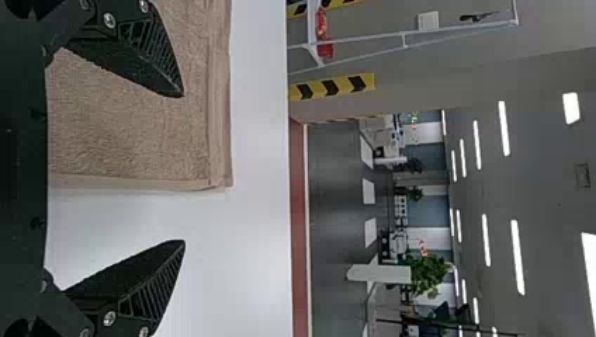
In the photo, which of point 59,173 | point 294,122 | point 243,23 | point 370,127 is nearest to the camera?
point 59,173

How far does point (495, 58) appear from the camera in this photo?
1792 mm

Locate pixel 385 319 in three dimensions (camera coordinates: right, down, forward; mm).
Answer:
(1834, 3358, 6681)

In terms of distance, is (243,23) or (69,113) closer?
(69,113)

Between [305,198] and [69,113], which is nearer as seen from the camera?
[69,113]

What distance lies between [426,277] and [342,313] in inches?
204.26

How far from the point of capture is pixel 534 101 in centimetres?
430.1

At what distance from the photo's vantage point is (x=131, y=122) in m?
0.226

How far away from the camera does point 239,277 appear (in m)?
0.354

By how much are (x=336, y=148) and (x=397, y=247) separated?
18.796ft

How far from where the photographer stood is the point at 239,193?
0.369 m

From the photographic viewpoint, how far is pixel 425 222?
1291.7 cm

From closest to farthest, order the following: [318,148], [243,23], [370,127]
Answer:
[243,23], [318,148], [370,127]

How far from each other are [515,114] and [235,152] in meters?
6.110

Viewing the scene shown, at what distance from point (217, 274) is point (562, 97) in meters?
4.503

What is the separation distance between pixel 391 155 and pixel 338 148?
474.3 cm

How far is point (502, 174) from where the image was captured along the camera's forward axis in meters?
6.089

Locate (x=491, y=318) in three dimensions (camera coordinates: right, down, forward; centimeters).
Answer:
(476.1, 381.2, 762.4)

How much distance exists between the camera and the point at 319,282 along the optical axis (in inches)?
133.82

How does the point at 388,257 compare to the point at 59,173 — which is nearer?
the point at 59,173

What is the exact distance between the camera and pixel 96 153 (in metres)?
0.200

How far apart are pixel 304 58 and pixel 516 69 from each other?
1.360 metres

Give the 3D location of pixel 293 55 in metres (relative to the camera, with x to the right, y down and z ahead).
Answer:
(-0.069, -0.812, 2.210)
